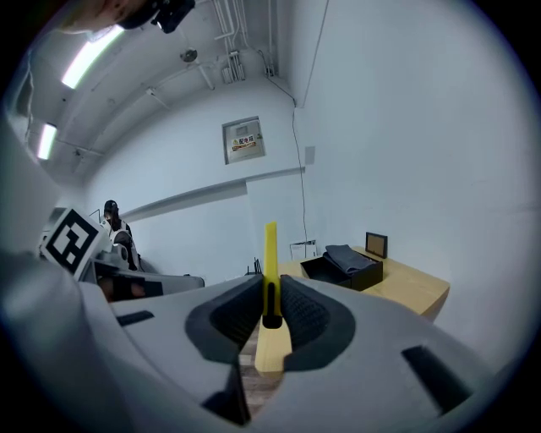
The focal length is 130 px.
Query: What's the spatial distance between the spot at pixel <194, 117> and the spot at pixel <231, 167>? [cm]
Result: 100.2cm.
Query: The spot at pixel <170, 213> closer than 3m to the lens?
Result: Yes.
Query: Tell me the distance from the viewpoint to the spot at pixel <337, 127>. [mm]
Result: 687mm.
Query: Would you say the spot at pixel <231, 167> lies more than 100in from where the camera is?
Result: No.
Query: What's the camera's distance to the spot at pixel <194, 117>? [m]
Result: 1.333m.
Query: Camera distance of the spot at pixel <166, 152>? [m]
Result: 1.348m.
